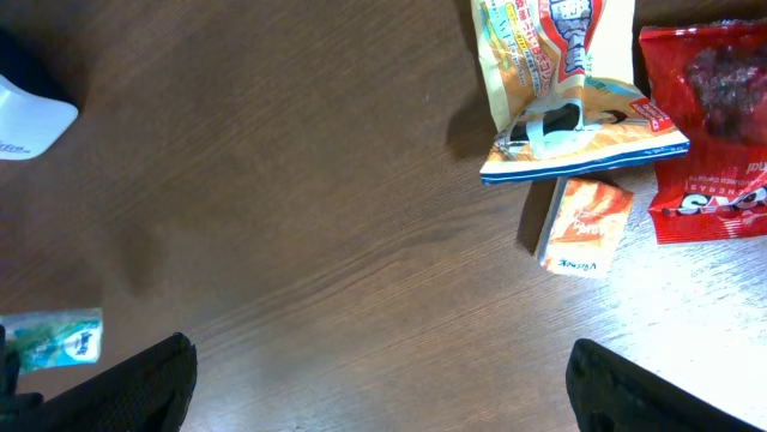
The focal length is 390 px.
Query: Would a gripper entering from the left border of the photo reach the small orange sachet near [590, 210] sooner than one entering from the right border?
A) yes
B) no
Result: B) no
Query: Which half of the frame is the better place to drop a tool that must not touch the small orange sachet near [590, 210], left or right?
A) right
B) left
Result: B) left
